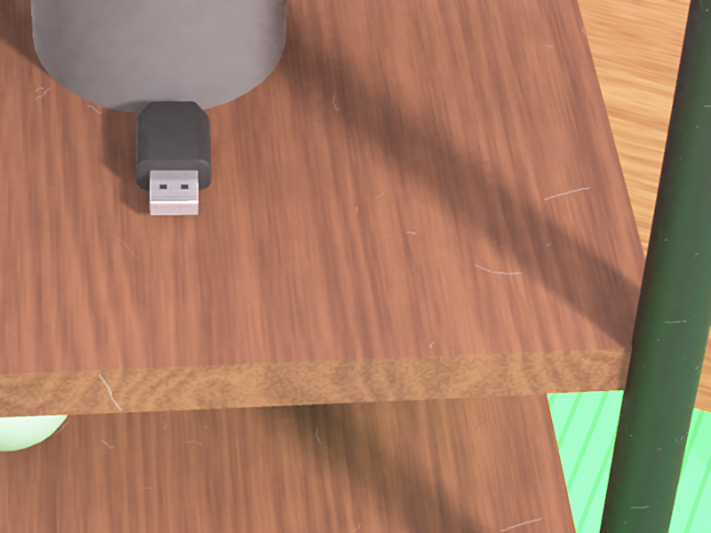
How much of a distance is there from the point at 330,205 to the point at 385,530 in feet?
0.434

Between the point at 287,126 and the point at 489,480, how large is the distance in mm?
145

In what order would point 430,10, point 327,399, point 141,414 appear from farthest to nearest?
point 141,414 > point 430,10 > point 327,399

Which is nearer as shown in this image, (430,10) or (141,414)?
(430,10)

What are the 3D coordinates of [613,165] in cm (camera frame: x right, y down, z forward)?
(6.7, -2.6, 65.4)

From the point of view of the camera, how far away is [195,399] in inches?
23.78

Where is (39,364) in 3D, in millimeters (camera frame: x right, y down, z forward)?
(-74, 23, 594)

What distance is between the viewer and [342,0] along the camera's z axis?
2.294 ft

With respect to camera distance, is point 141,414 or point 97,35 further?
point 141,414

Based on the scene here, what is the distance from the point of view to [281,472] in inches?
29.40

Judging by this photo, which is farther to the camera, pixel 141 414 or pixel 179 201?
pixel 141 414

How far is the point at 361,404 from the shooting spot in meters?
0.768

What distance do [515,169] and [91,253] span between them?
0.113 meters

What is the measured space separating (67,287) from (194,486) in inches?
5.64

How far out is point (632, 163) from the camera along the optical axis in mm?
1501

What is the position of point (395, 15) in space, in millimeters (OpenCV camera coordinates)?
(11, -69, 695)

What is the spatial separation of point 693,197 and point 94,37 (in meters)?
0.171

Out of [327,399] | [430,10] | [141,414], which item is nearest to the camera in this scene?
[327,399]

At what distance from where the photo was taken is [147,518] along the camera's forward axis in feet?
2.401

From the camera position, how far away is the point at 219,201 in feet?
2.093

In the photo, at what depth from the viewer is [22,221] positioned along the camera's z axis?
0.629 metres

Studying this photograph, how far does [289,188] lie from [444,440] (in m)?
0.144

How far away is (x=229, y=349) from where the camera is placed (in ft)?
1.970
